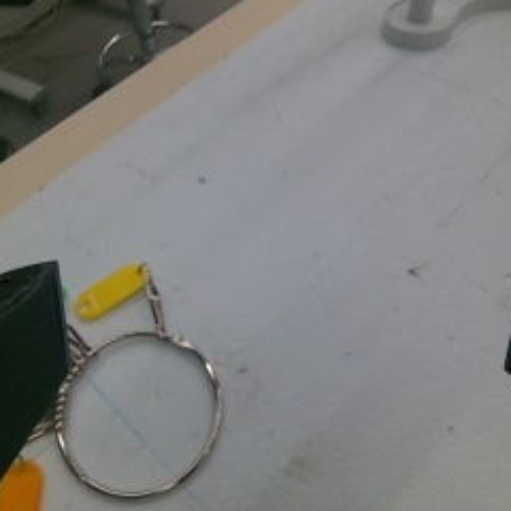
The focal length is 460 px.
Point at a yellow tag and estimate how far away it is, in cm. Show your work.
Location: (116, 288)
Edges: (78, 312), (143, 271)
Size in pixels = sqrt((143 - 78)^2 + (312 - 271)^2) = 77 px
Real size: about 4.6 cm
Distance = focal length * real size / size in pixels = 460 * 4.6 / 77 = 27.5 cm
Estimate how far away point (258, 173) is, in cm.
33.2
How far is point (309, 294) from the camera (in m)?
0.272
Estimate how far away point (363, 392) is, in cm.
23.7
